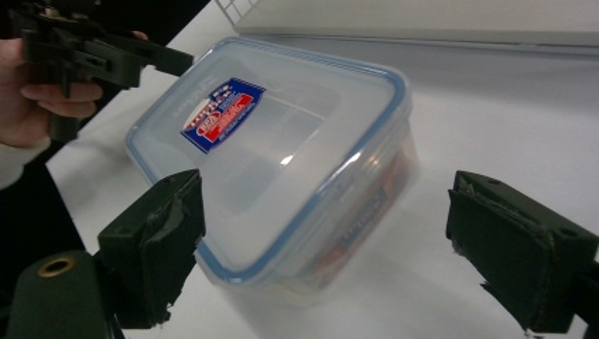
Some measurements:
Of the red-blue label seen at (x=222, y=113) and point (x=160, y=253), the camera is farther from the red-blue label seen at (x=222, y=113).
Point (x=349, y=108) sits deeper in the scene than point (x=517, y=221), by 76 millimeters.
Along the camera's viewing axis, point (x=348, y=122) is 140 millimeters out.
